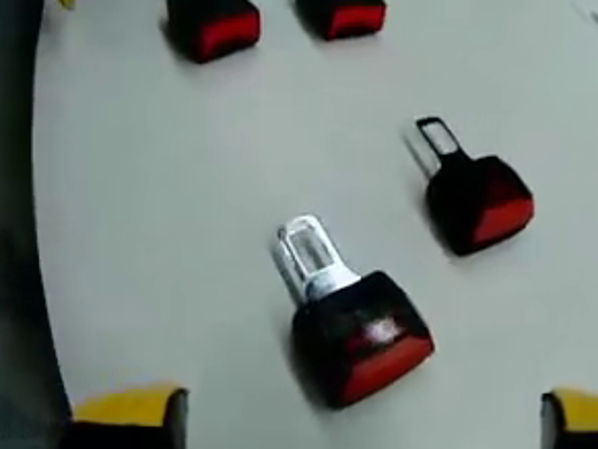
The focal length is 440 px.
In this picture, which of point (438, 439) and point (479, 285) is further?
point (479, 285)

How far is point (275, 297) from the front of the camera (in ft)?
0.666

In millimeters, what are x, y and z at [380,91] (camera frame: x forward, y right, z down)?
(279, 53, -89)

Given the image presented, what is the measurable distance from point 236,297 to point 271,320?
20mm

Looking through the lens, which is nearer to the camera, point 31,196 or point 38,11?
point 31,196

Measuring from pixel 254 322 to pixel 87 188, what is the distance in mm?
120

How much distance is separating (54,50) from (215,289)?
9.32 inches

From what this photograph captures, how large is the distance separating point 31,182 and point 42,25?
16.4cm

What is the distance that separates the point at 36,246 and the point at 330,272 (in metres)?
0.162

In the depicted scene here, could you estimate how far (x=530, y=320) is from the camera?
204 mm

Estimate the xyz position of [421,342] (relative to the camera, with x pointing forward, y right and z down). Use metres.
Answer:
(0.170, 0.049, 0.049)

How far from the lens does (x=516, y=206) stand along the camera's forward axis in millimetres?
209

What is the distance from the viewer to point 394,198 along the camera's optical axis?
236 millimetres

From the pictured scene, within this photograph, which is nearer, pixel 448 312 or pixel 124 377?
pixel 124 377

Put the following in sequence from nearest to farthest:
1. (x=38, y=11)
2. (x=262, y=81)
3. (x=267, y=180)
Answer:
(x=267, y=180), (x=262, y=81), (x=38, y=11)

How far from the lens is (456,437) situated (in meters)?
0.173

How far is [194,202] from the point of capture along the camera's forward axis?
225 mm

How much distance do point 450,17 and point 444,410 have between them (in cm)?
32.3

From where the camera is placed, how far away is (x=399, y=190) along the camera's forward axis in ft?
0.784

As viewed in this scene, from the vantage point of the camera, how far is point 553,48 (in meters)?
0.343

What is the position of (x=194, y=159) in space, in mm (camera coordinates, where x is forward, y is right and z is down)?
(239, -59, -36)

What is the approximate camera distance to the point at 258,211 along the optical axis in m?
0.225

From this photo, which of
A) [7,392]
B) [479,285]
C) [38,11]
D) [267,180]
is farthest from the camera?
[38,11]
